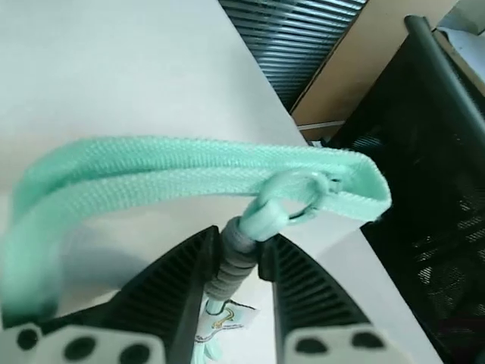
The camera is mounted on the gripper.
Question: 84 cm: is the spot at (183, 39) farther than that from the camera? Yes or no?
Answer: no

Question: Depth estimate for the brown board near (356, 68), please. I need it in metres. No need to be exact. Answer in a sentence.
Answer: The distance between the lens and the brown board near (356, 68) is 1.24 m.

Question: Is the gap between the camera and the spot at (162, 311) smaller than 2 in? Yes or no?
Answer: no

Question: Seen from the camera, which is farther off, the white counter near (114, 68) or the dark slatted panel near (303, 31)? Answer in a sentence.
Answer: Of the white counter near (114, 68) and the dark slatted panel near (303, 31), the more distant from the viewpoint is the dark slatted panel.

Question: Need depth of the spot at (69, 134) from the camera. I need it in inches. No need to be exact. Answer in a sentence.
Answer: Relative to the camera, the spot at (69, 134) sits at a depth of 12 in.

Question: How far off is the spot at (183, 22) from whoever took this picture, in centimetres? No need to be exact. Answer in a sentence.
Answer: In camera coordinates, the spot at (183, 22) has a depth of 46 cm.

